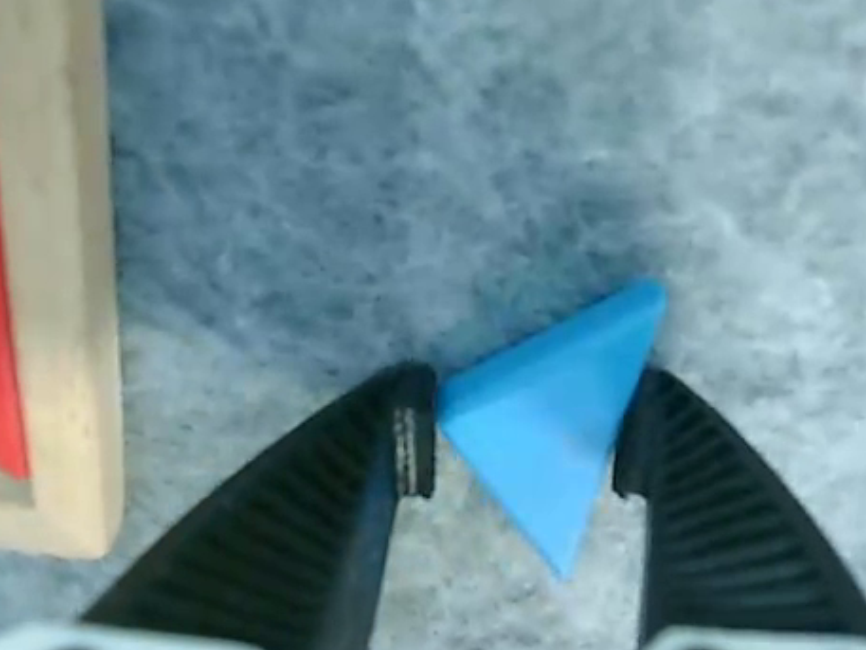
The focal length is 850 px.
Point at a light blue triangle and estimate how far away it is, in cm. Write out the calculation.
Location: (533, 415)
Endpoints: (459, 375), (616, 431)
Span in the image = √((616 − 459)² + (431 − 375)²) = 167 px
Actual span ≈ 2.2 cm
Distance from the camera = focal length × actual span ÷ span in the image = 850 × 2.2 ÷ 167 = 11.2 cm
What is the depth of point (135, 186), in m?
0.10
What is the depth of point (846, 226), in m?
0.11
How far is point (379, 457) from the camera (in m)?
0.10
